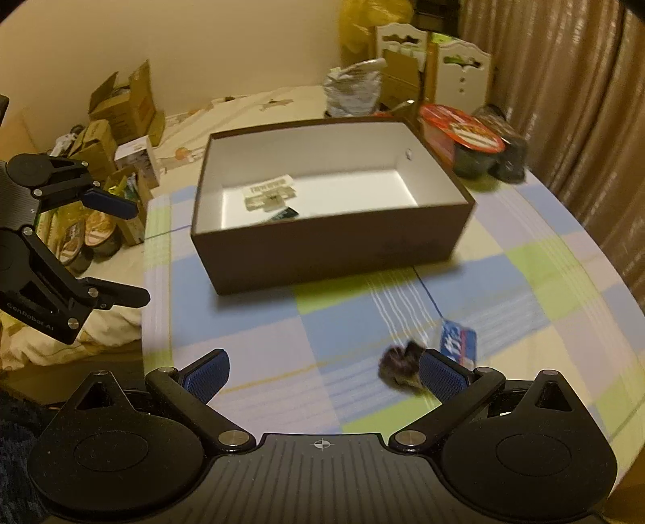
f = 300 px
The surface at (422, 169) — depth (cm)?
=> 44.9 cm
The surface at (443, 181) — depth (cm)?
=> 39.6 cm
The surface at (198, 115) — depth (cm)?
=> 140.2 cm
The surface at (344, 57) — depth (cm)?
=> 144.2 cm
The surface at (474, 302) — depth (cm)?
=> 37.9 cm
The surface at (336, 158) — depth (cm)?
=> 52.6 cm
